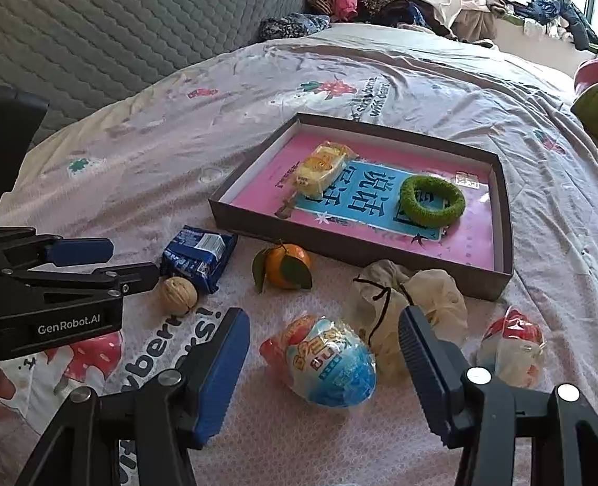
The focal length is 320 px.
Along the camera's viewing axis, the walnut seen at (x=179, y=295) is 0.25 m out.
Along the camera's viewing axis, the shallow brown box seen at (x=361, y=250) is 0.27 m out.
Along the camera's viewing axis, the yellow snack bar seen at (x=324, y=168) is 0.35 m out.
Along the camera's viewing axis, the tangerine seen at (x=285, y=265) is 0.26 m out.
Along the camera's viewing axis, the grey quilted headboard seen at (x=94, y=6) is 0.51 m out.
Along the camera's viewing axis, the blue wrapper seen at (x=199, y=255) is 0.27 m out.
